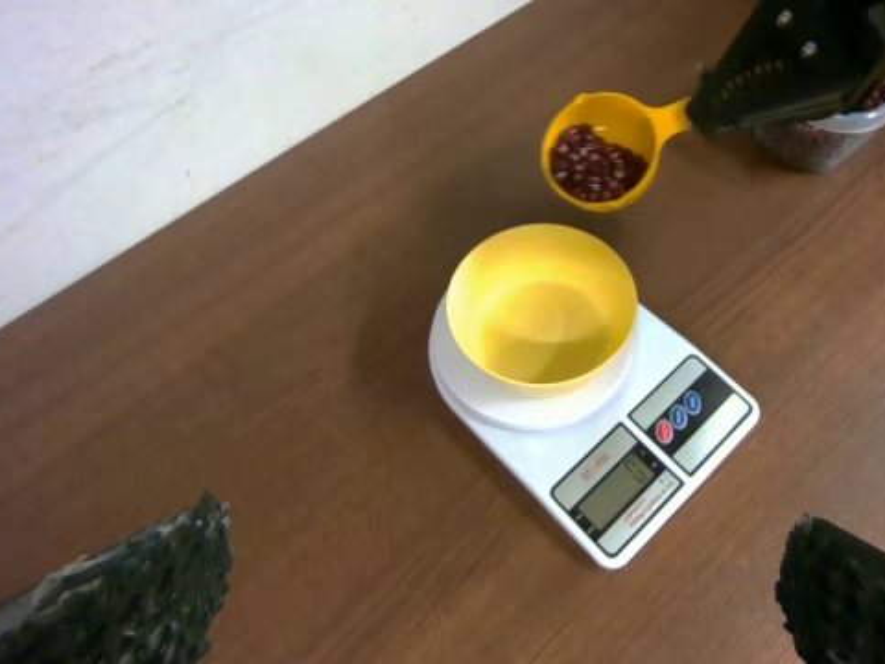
does the yellow scoop near (635, 126) fall within 18 cm of gripper tips
Reply YES or NO.

NO

What forward distance along the gripper's axis separates the fingertips from the white scale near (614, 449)? Use a full sentence.

The axial distance from the jaws to the white scale is 24.7 cm.

distance left right from fingers to the white scale? Use a full sentence.

The sideways correction needed to align the end effector with the white scale is 6.4 cm right.

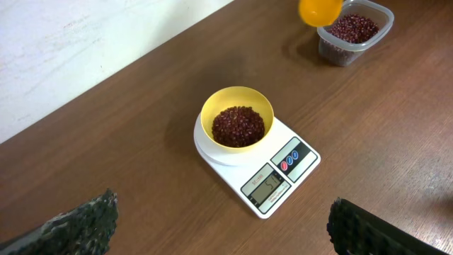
does the scale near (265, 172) fall within 76 cm of gripper tips
Reply YES or NO.

YES

What forward distance along the gripper's axis separates the fingertips from the yellow-orange scoop? Use a full sentence.

The axial distance from the jaws to the yellow-orange scoop is 33.7 cm.

distance left right from fingers to the bowl near (231, 96)? Use a full sentence.

The sideways correction needed to align the end effector with the bowl near (231, 96) is 0.8 cm right.

